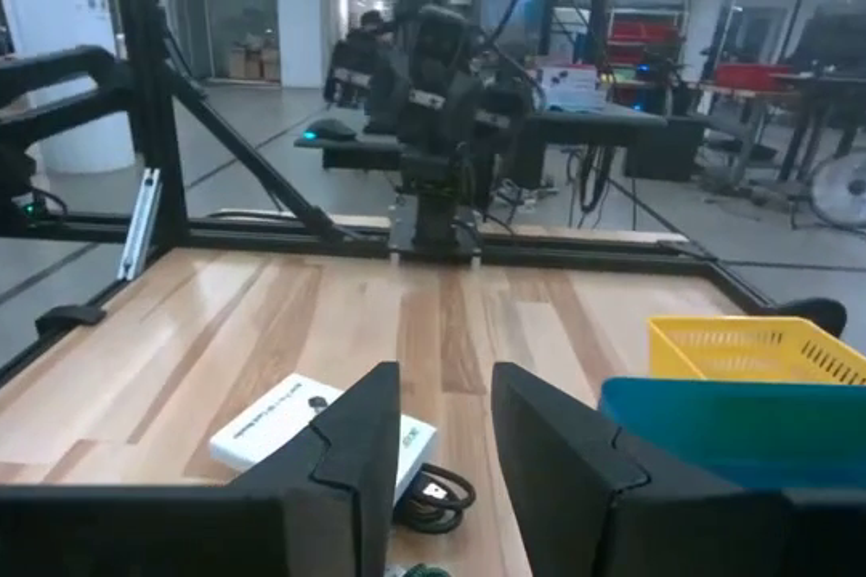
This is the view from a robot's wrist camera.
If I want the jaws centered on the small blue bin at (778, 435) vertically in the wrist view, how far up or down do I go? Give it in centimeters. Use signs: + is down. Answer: 16.9
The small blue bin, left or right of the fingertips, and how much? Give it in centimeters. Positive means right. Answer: 26.0
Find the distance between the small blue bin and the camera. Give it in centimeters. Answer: 36.9
